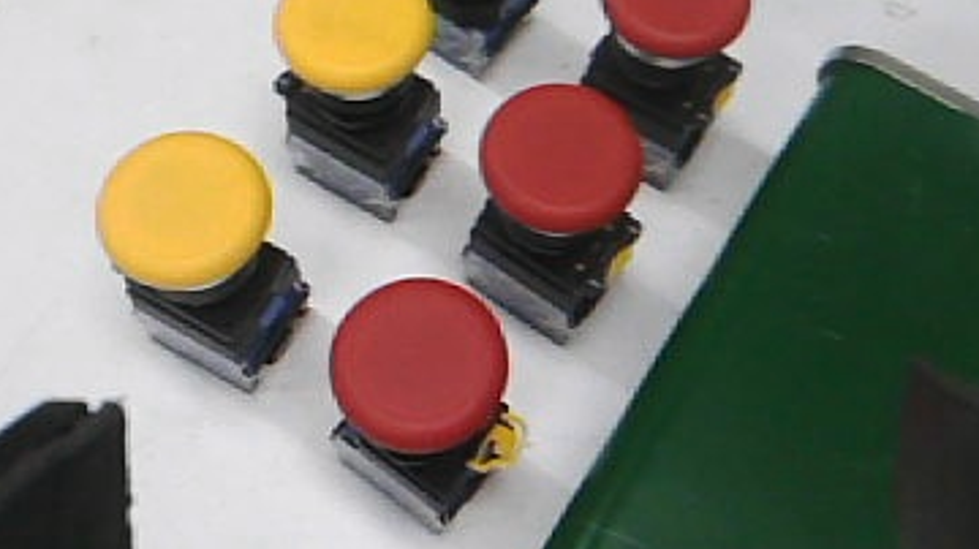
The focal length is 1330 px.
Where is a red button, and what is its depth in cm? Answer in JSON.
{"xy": [420, 351], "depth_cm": 28.0}
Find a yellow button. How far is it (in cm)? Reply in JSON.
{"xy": [186, 205], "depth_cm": 29.3}
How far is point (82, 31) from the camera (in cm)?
40.2
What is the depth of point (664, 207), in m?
0.38
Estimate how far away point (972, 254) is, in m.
0.30
